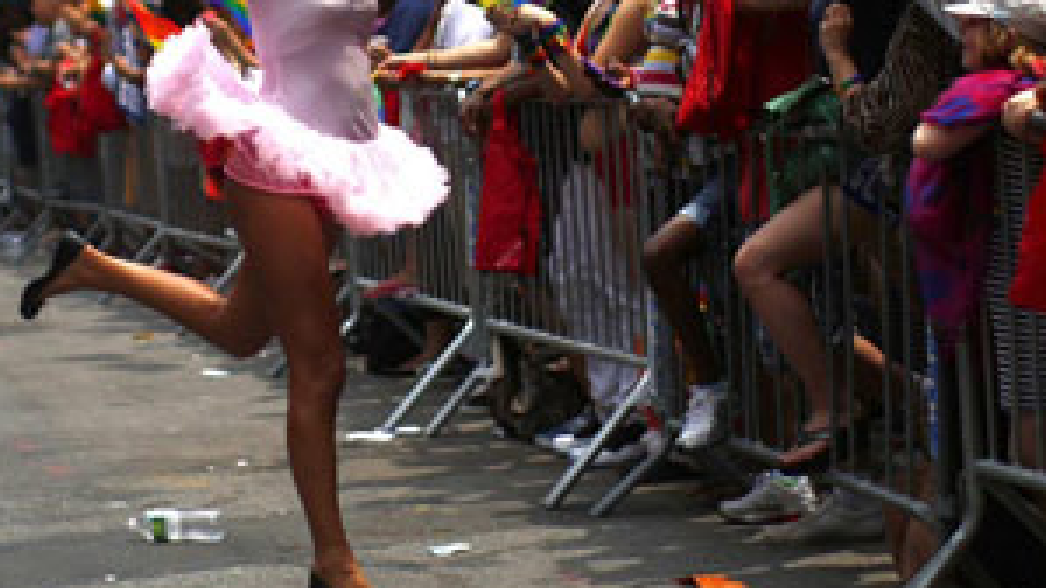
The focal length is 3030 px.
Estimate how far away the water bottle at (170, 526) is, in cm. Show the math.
Edge pixels: (128, 525), (221, 525)
Physical size ≈ 28.3 cm
Apparent size = 221 - 128 = 93 px
Depth = focal length × physical size / apparent size = 3030 × 28.3 / 93 = 922.0 cm
